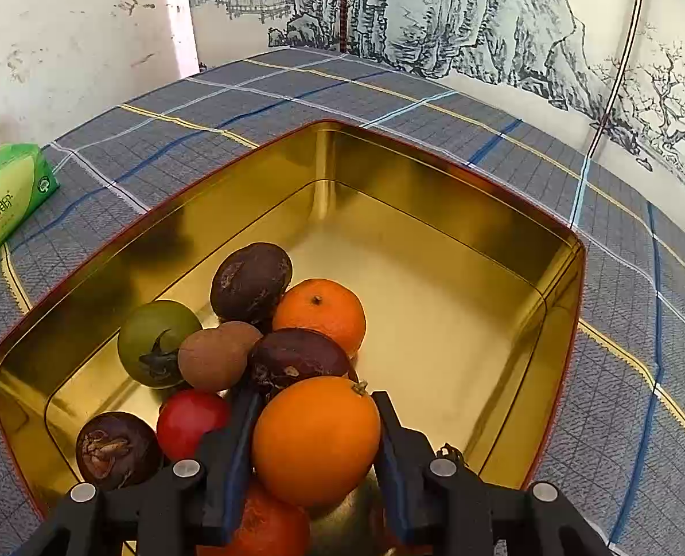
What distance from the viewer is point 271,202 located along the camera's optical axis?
21.2 centimetres

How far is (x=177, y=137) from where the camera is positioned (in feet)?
0.961

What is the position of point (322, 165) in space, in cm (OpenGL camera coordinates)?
(-1.2, 7.6, -22.8)

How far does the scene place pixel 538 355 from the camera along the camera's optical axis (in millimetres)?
149

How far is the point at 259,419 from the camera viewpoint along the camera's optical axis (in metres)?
0.090

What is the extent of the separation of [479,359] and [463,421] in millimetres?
34

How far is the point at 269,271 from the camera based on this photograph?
0.477 ft

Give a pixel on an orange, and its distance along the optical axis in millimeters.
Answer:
(316, 441), 81 millimeters

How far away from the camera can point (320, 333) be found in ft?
0.392

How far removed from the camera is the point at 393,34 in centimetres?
52.7

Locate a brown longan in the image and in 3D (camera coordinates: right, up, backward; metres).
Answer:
(216,355), at (-0.042, -0.026, -0.111)

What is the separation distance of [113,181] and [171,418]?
23.2cm

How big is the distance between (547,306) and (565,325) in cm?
6.0

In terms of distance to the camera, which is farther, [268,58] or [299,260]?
[268,58]

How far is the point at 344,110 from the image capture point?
34.4 cm

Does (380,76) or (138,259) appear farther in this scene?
(380,76)

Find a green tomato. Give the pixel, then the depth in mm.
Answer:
[156, 343], 117 mm

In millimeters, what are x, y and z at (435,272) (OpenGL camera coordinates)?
(52, 4, -195)

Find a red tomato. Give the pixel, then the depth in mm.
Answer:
(190, 421), 104 mm

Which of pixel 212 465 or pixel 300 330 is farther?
pixel 300 330
